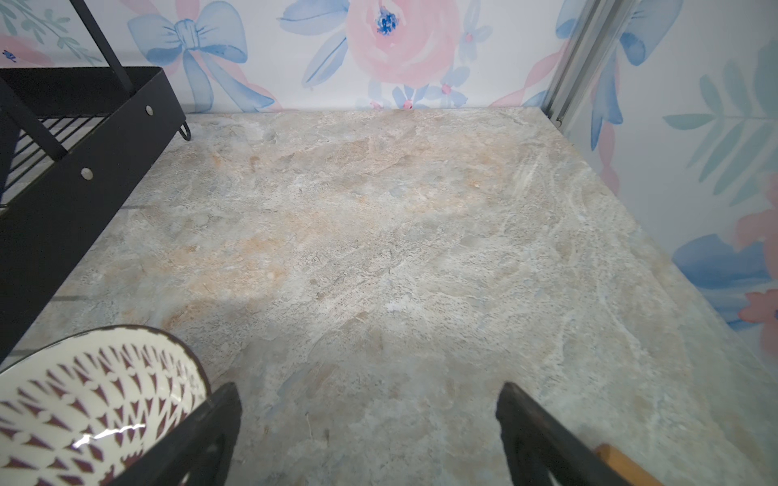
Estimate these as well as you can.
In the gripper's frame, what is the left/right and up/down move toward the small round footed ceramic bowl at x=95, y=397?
Aligning the claw with the small round footed ceramic bowl at x=95, y=397 in the end effector's frame takes 0.139 meters left and 0.038 meters down.

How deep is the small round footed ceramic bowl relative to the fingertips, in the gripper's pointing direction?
Along the gripper's pointing direction, the small round footed ceramic bowl lies ahead of the fingertips by 0.026 meters.

